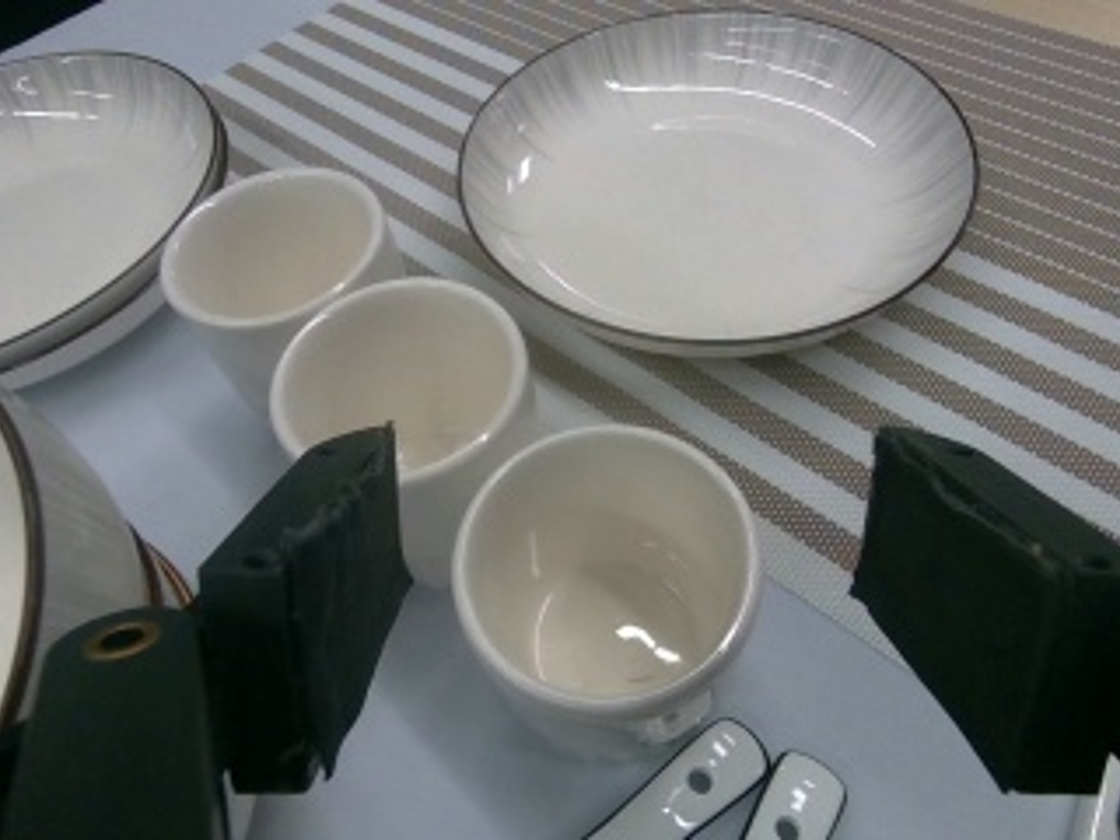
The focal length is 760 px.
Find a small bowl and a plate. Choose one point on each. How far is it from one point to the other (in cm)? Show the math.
Small bowl: at (607, 558), depth ~ 20.6 cm
Plate: at (719, 159), depth ~ 31.1 cm
Gap in the image plane ~ 15.4 cm
Depth gap = 31.1 - 20.6 = 10.5 cm
Total distance = sqrt(gap in the image plane**2 + depth gap**2) = sqrt(15.4**2 + 10.5**2) = 18.6 cm
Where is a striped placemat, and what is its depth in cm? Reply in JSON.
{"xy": [1090, 348], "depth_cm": 25.0}
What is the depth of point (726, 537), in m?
0.17
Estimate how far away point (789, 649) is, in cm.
20.6
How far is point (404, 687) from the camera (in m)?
0.21
